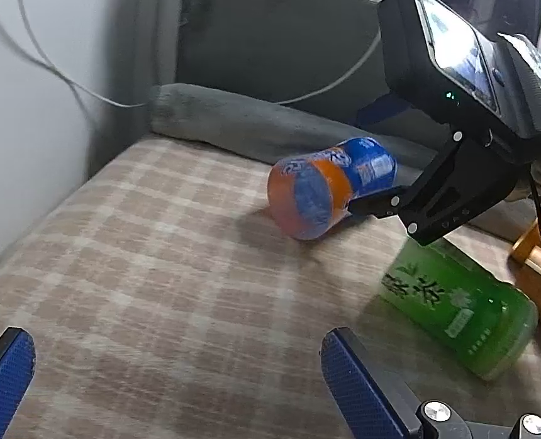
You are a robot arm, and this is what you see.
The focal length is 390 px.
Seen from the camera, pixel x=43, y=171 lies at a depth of 30 centimeters.
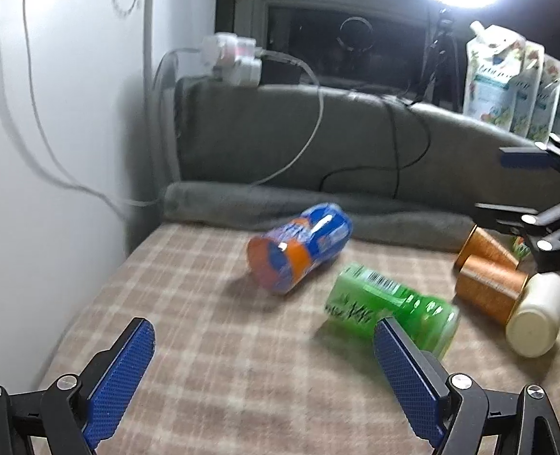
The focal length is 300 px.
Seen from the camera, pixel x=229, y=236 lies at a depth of 39 centimeters.
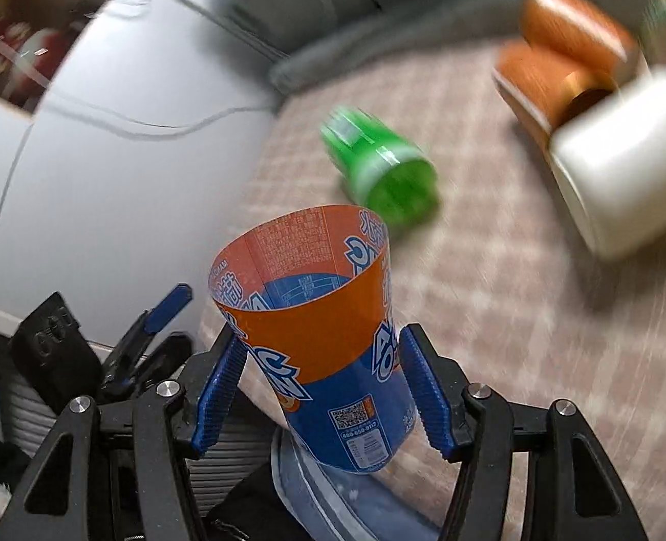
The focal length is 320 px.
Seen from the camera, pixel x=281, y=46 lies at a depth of 44 centimeters.
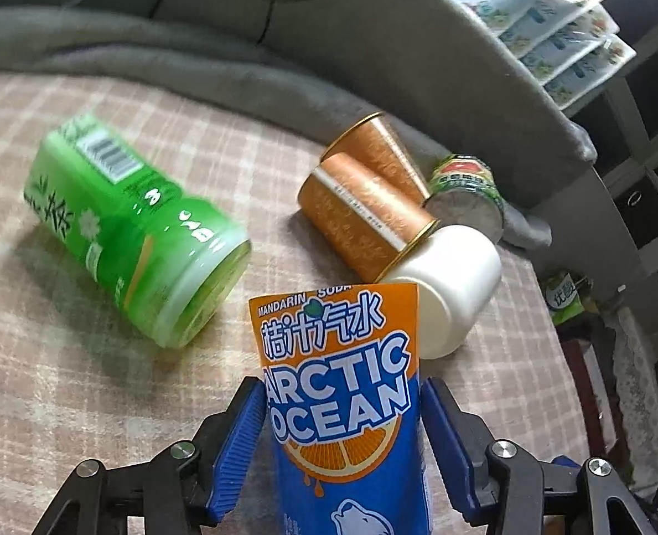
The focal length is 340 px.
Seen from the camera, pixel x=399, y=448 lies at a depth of 10 centimeters.
